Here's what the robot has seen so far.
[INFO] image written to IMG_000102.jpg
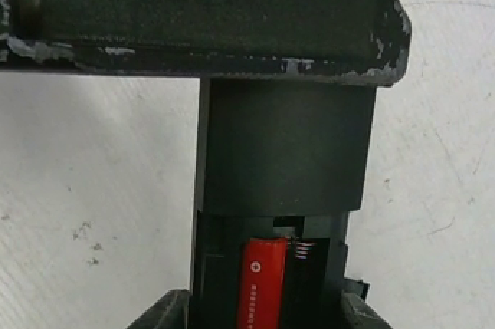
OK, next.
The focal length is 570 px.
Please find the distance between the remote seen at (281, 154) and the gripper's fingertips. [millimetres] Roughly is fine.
Distance is 49 millimeters.
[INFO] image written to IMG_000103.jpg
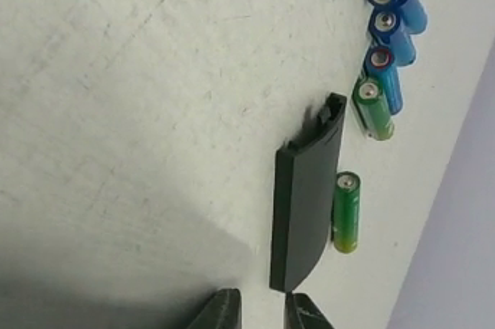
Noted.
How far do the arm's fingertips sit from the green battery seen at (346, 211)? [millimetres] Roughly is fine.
80 millimeters from the fingertips.
